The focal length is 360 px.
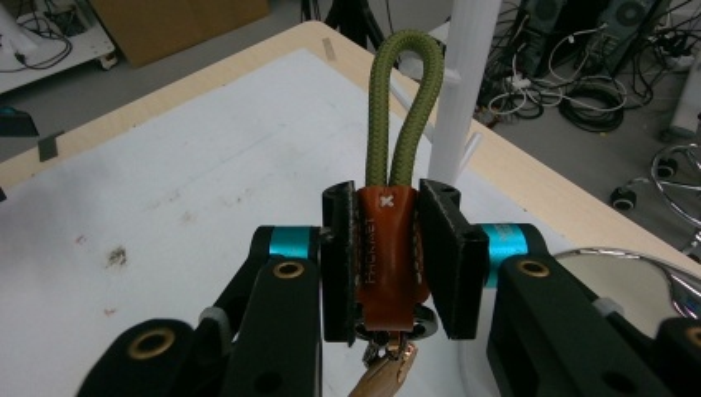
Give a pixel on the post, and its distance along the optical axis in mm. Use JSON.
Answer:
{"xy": [458, 83], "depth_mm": 179}

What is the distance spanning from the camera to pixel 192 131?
44.8cm

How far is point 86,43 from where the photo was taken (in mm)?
1649

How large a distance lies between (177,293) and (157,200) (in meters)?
0.117

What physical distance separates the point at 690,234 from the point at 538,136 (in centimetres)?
51.0

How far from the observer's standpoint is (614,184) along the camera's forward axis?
1.135 metres

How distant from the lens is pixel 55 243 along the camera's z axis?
0.363m

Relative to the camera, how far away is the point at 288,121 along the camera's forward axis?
44.7 centimetres

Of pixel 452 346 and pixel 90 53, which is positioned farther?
pixel 90 53

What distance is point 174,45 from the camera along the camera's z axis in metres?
1.689

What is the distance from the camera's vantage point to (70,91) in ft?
5.228

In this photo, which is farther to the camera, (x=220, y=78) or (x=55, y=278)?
(x=220, y=78)

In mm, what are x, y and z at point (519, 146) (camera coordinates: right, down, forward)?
(595, -180, 1258)

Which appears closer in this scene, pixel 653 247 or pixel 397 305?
pixel 397 305

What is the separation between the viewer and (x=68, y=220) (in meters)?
0.380

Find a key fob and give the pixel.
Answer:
[387, 248]

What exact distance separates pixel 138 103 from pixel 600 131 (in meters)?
1.417

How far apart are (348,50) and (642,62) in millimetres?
1546

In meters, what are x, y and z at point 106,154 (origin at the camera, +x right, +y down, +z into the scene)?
(-0.297, -0.053, 0.435)
